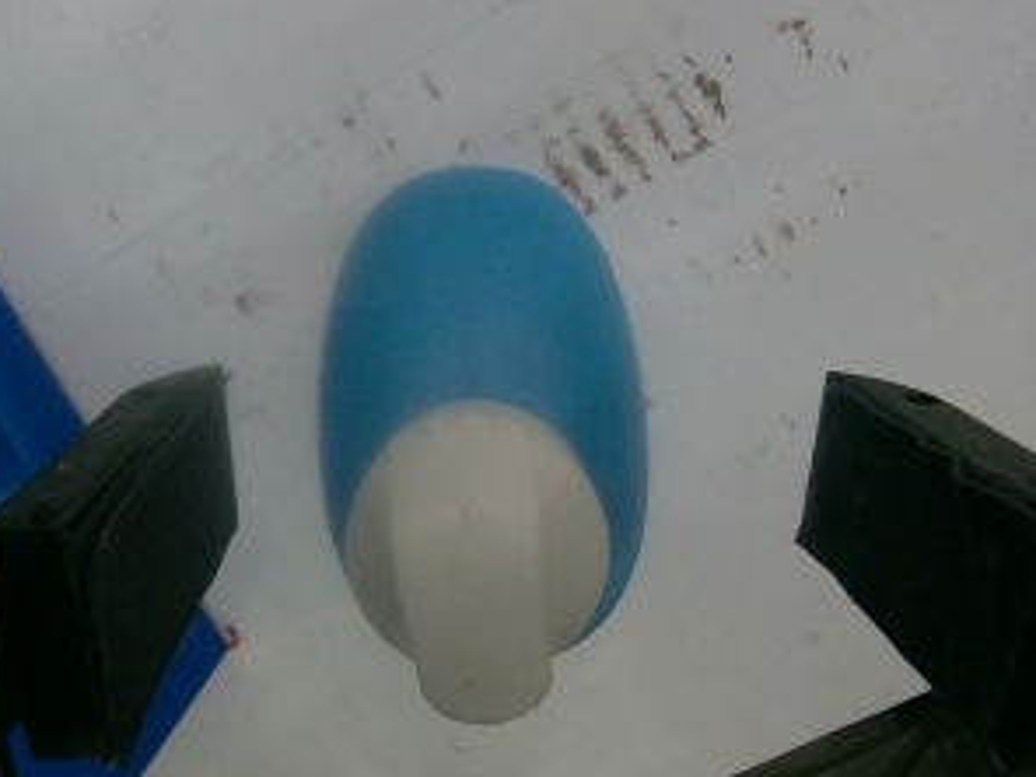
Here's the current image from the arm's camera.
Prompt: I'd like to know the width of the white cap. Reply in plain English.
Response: Probably around 1.2 in.

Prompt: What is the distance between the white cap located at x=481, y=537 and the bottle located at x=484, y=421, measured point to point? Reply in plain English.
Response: 0.7 in

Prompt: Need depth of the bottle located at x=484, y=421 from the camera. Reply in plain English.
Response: The camera is 3.8 in from the bottle located at x=484, y=421.

